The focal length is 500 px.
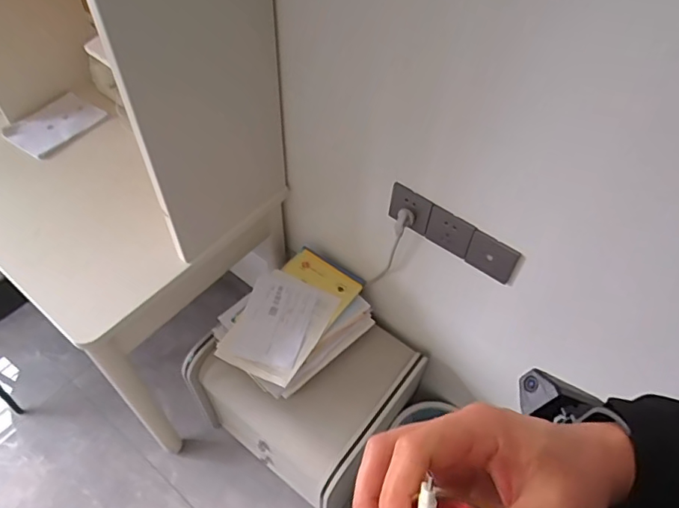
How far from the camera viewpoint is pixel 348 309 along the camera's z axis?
3.748 feet

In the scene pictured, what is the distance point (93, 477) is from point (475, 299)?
45.90 inches

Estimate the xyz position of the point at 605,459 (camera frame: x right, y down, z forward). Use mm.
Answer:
(151, 117, 285)

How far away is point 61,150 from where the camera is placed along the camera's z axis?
1.149 m

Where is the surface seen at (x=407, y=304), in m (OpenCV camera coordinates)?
(0.152, 0.112, 1.116)

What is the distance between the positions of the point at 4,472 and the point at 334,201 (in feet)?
3.999

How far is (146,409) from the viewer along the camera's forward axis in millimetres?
1186

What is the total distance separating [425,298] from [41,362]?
129.3cm

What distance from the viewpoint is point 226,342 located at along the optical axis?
1.036 meters

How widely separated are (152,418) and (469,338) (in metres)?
0.846

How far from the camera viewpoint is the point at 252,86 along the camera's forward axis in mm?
1039

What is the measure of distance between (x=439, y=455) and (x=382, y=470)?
0.130 feet

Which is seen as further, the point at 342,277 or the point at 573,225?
the point at 342,277

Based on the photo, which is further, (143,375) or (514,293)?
(143,375)

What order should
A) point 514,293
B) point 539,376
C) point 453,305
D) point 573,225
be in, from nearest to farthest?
point 539,376 < point 573,225 < point 514,293 < point 453,305

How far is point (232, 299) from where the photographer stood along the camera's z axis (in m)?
1.731

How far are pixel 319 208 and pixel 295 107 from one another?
24.6 cm

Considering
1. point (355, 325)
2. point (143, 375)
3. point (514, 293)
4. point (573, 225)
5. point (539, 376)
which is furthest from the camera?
point (143, 375)

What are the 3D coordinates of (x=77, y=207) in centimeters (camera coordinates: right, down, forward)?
(-55.3, -9.9, 105.8)

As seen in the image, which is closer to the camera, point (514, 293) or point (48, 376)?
point (514, 293)

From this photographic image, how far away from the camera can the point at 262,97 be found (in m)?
1.045

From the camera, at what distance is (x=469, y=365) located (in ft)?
3.654

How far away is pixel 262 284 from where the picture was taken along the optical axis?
1.127m
